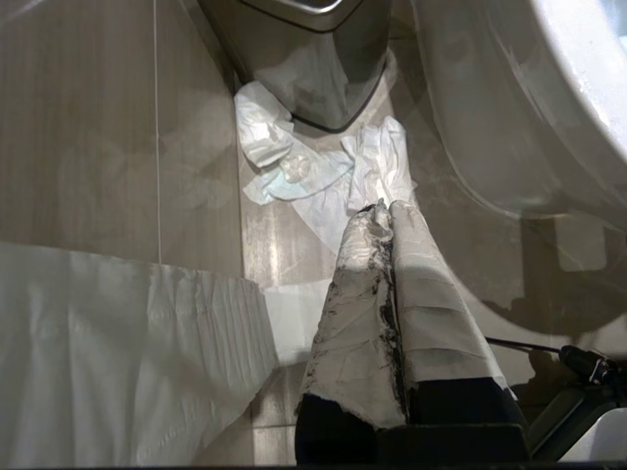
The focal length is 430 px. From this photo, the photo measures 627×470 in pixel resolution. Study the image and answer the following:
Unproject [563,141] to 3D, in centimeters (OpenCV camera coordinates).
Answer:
(19.6, -7.3, 31.5)

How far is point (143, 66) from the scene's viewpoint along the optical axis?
0.438 metres

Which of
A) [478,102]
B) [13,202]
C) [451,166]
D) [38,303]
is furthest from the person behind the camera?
[451,166]

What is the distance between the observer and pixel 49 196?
0.291m

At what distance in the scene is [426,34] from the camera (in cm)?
66.1

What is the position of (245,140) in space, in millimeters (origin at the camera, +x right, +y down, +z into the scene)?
(-112, -160, 729)

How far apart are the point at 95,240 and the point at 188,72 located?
30.6 centimetres

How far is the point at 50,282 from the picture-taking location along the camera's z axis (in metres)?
0.125

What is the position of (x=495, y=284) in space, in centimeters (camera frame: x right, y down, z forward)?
(27.7, 7.5, 61.9)

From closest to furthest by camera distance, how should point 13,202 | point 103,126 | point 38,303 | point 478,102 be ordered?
point 38,303
point 13,202
point 103,126
point 478,102

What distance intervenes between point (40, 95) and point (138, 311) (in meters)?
0.200

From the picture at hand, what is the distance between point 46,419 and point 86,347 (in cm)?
2.5

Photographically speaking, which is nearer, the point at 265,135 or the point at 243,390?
the point at 243,390

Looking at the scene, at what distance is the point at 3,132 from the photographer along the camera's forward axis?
26.0 cm

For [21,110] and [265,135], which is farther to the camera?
[265,135]

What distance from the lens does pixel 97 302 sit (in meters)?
0.148

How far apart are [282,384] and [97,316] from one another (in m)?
0.558

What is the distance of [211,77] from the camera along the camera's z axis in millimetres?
647

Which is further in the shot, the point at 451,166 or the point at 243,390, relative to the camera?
the point at 451,166

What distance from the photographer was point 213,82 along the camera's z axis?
65.2cm

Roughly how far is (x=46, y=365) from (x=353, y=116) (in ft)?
2.130

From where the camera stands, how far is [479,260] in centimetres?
62.7

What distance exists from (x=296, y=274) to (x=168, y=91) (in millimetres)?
328
